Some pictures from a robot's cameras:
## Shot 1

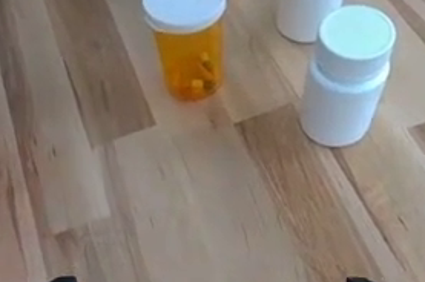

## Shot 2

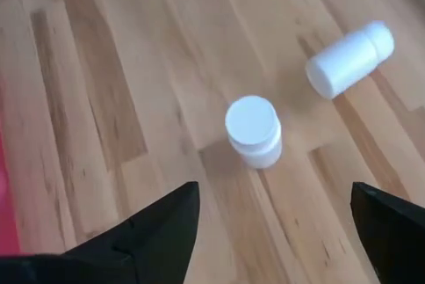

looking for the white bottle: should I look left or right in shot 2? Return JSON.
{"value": "right"}
